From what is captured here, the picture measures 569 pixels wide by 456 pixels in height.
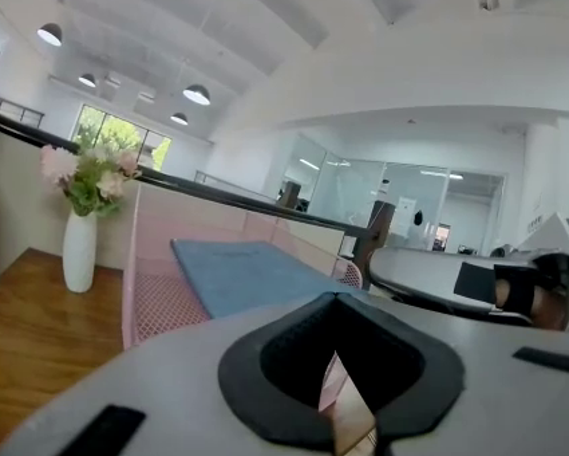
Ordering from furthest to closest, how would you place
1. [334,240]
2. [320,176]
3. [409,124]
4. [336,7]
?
[320,176] > [409,124] > [336,7] > [334,240]

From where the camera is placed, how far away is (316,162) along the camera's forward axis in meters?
4.103

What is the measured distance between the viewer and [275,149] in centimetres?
338.3

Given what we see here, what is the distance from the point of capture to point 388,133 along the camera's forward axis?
3.157m

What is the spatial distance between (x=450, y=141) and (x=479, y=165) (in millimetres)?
654

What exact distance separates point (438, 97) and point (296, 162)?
2930 mm

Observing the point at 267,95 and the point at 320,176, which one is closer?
the point at 267,95

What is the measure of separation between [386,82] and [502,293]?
224.1 centimetres

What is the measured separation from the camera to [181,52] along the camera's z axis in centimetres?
320.9

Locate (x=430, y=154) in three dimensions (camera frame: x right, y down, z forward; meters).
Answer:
(2.448, -1.204, 2.690)

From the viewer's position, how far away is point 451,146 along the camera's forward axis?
94.32 inches

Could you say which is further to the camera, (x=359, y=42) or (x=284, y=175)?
(x=284, y=175)

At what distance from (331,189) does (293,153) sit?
1.206 metres

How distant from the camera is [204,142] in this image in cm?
549.8

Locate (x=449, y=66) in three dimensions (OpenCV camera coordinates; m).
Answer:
(1.347, -1.369, 1.006)

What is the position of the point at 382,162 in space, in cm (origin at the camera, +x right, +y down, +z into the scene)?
(185.3, -123.5, 342.5)

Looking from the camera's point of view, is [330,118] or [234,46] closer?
[330,118]

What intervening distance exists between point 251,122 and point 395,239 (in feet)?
11.699

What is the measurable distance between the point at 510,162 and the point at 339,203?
127.26 inches

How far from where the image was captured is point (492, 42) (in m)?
0.667

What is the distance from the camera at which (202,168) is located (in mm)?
5682

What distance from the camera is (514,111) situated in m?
0.705

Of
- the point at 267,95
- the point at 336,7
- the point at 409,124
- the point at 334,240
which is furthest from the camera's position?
the point at 267,95
